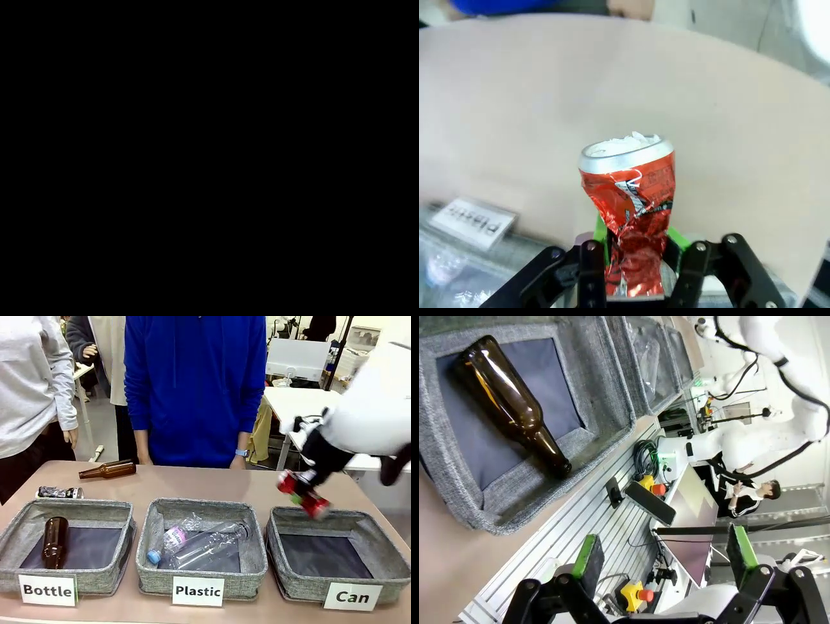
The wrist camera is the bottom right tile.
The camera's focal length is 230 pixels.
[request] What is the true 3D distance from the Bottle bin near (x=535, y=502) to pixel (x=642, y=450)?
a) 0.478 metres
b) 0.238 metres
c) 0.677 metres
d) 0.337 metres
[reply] c)
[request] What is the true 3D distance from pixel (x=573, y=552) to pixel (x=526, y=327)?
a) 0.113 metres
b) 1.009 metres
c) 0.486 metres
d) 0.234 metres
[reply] c)
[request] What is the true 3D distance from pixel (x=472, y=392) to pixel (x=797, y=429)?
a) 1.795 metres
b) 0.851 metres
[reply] b)
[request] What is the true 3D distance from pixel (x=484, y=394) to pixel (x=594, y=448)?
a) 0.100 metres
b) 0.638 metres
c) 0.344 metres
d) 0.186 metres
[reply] d)
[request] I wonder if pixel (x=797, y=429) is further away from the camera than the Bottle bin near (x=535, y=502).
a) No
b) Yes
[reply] b)
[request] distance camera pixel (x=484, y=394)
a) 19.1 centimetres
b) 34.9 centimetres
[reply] a)
